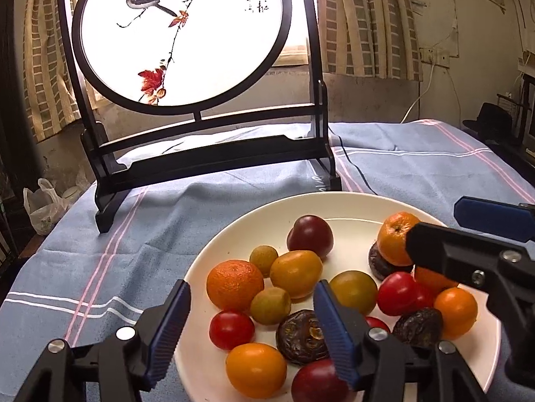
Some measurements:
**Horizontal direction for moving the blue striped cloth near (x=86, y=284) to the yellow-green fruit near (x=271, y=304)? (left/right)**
Right

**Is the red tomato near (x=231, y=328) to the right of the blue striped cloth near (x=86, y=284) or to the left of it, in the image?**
Right

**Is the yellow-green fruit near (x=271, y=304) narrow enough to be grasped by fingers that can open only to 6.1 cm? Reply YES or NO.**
YES

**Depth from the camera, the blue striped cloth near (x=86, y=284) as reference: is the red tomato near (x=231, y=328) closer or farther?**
Closer

